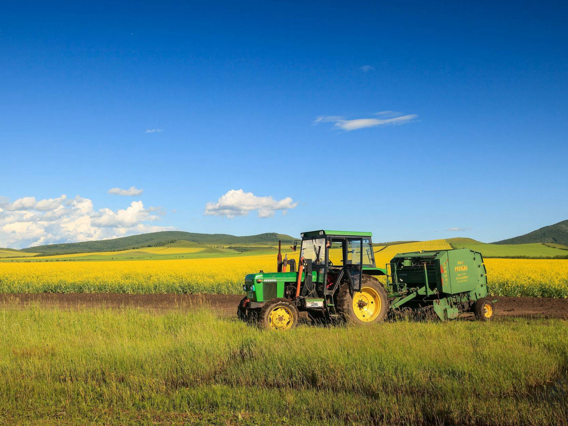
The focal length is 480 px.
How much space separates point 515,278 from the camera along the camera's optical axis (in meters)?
19.6

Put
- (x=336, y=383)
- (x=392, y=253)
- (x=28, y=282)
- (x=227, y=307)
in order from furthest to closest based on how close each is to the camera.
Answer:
(x=392, y=253) > (x=28, y=282) > (x=227, y=307) > (x=336, y=383)

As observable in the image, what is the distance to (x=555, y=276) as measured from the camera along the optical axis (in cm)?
1946

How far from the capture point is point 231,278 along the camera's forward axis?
22217 mm

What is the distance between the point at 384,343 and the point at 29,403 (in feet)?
18.2

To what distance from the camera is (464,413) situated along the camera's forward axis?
18.4ft

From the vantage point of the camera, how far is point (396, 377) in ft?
21.8

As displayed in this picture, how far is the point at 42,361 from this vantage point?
307 inches

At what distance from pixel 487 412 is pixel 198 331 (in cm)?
611

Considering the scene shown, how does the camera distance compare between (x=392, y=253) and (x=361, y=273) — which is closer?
(x=361, y=273)

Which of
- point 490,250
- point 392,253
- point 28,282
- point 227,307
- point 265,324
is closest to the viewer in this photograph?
point 265,324

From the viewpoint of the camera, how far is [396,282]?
13518 millimetres

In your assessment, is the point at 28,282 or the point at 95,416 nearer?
the point at 95,416

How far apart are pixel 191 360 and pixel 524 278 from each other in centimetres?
1616

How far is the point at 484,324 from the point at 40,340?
9688 mm

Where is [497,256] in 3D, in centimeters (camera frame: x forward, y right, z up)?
(4610, 2027, -414)

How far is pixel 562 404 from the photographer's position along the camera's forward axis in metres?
5.71

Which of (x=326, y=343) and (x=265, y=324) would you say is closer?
(x=326, y=343)

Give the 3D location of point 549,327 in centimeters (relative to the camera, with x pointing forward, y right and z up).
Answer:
(1045, 569, -246)

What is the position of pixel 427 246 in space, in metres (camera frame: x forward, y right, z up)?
(49.65, 14.74, -3.50)

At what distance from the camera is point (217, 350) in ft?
27.4

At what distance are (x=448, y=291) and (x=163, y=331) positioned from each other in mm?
7174

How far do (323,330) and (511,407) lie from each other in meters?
4.54
